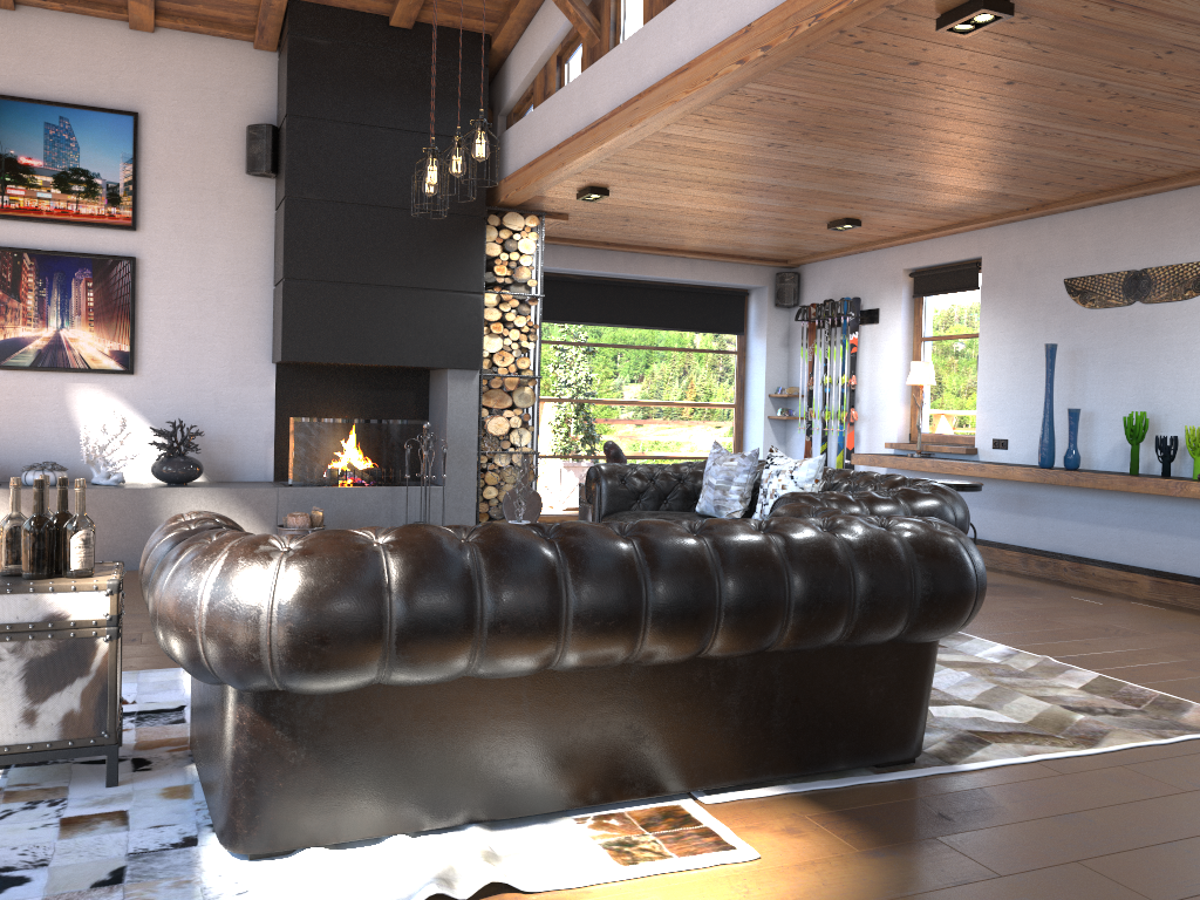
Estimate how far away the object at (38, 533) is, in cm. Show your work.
Opposite edges: (40, 475), (37, 578)
Physical size ≈ 29.9 cm
Apparent size = √((40 - 37)² + (578 - 475)²) = 103 px
Focal length ≈ 1040 px
Depth = focal length × physical size / apparent size = 1040 × 29.9 / 103 = 301.9 cm
